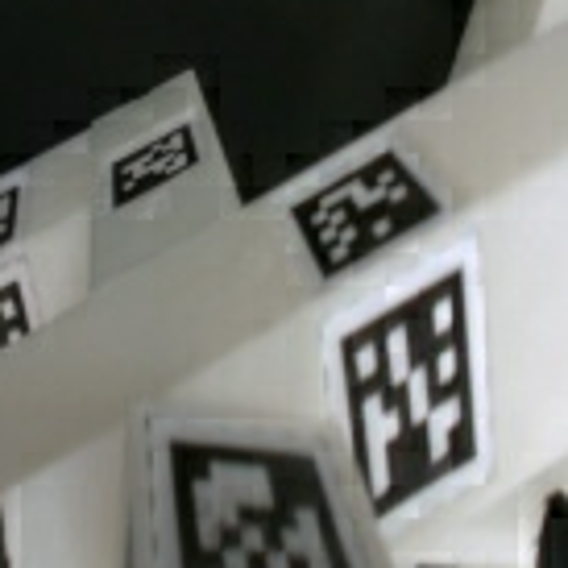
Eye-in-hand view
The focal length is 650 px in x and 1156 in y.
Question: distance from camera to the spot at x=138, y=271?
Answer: 0.116m or so.

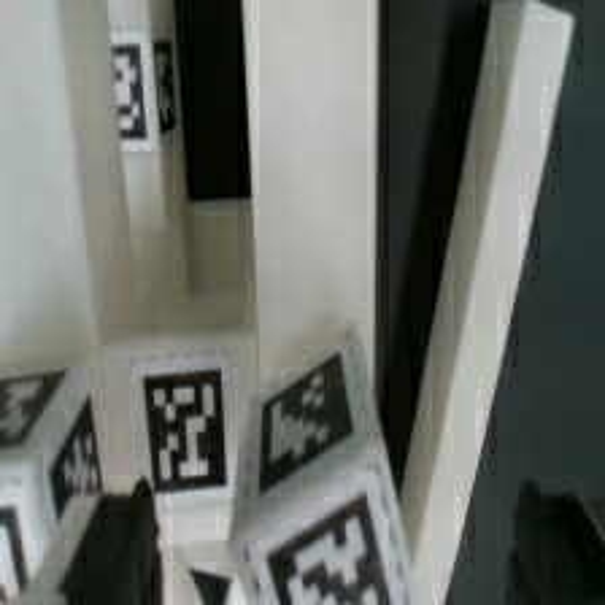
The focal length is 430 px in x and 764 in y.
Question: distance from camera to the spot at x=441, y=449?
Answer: 0.198m or so.

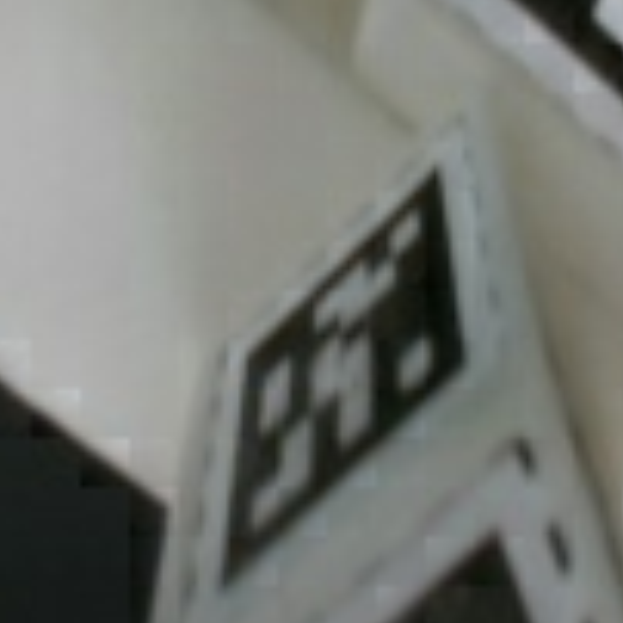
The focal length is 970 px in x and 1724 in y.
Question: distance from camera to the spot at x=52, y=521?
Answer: 0.215m or so.

